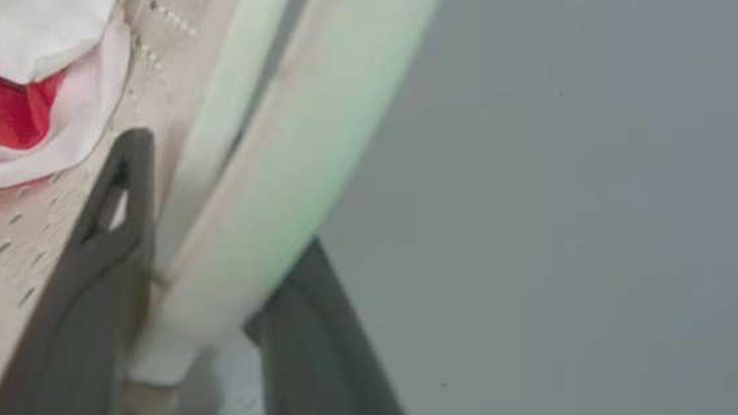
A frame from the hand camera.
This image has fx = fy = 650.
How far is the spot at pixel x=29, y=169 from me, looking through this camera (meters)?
Estimated at 0.173m.
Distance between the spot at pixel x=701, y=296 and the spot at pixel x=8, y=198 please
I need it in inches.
Approximately 16.9in.
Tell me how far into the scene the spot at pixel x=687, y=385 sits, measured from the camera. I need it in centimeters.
Approximately 47.5cm.
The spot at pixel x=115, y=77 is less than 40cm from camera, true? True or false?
True
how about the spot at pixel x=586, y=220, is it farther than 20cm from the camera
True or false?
True
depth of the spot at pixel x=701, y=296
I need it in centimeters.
The spot at pixel x=701, y=296 sits about 47.6cm away.
